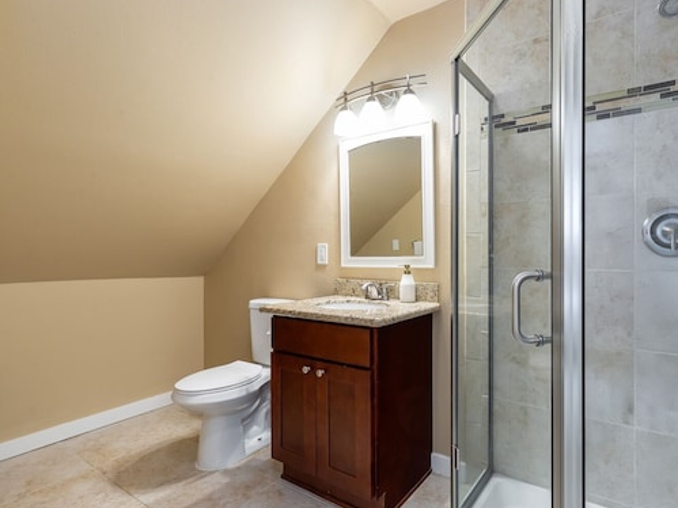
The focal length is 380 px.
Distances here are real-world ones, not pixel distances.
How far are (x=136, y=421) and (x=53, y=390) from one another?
513 mm

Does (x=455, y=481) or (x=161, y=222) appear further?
(x=161, y=222)

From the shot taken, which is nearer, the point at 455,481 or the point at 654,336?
the point at 654,336

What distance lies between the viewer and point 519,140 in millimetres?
1369

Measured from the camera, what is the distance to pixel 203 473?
1946 millimetres

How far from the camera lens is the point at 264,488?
1.79 meters

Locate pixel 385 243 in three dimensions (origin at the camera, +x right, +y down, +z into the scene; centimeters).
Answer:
(26, -6, 207)

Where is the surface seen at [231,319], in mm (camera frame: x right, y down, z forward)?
(-785, 487, 2918)

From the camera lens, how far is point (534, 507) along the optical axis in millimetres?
1273

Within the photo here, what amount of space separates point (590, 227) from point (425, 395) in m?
1.06

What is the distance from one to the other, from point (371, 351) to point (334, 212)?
41.4 inches

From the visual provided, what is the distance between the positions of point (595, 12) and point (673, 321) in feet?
3.48

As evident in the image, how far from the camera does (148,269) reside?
2.72m

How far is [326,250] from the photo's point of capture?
7.70 ft

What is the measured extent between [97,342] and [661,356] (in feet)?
9.73

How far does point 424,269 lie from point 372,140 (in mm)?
778

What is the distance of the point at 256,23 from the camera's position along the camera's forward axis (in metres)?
1.72

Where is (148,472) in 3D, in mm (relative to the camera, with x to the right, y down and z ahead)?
(-926, 1072, 1975)

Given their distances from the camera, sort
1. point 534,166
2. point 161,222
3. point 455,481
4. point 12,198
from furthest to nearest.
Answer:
1. point 161,222
2. point 12,198
3. point 455,481
4. point 534,166

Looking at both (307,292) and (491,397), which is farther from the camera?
(307,292)

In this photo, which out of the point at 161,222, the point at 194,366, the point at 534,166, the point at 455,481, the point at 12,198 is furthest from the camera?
the point at 194,366

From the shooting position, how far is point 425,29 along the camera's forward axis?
1.93m

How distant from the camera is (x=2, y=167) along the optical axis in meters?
1.73
